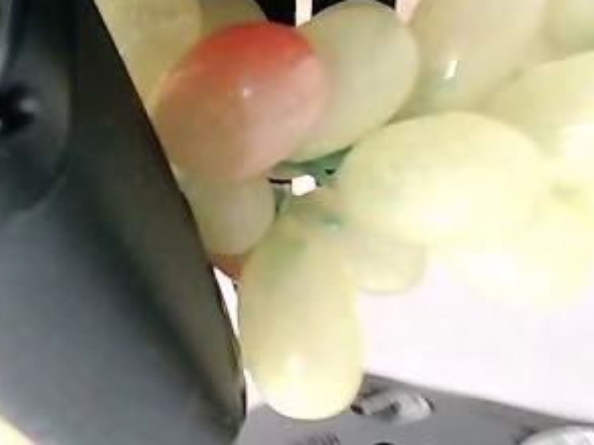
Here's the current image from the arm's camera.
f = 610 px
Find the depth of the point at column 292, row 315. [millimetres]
The point at column 292, row 315 sits about 97 millimetres away.
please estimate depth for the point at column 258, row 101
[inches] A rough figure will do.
It's 3 inches away.
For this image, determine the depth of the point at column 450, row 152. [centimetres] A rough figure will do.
Somewhere near 10 centimetres.
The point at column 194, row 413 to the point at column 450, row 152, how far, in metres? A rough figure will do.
About 0.06 metres.
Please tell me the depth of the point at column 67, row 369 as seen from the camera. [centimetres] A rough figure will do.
Around 6 centimetres.
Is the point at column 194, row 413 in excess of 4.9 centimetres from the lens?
Yes
